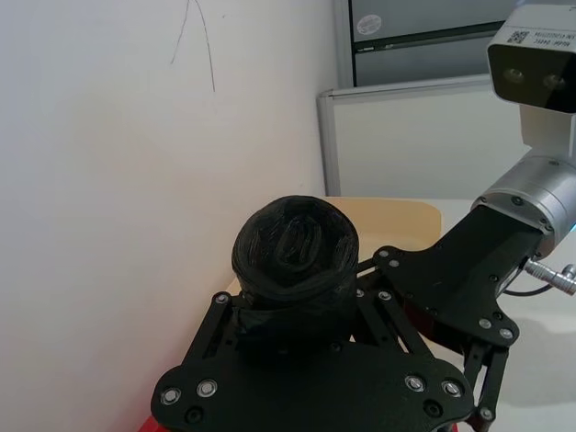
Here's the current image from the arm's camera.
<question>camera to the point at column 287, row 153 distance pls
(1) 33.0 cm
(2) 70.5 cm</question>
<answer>2</answer>
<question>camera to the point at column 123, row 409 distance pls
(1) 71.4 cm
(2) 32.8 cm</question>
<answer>2</answer>
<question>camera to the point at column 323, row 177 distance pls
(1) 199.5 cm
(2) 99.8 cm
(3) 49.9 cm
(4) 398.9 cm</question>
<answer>2</answer>
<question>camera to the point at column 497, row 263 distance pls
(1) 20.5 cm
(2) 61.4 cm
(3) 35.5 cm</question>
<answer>1</answer>
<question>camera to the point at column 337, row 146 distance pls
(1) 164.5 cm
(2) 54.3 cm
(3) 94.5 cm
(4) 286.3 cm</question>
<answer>3</answer>
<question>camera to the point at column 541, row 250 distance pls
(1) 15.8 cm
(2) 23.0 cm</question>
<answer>2</answer>
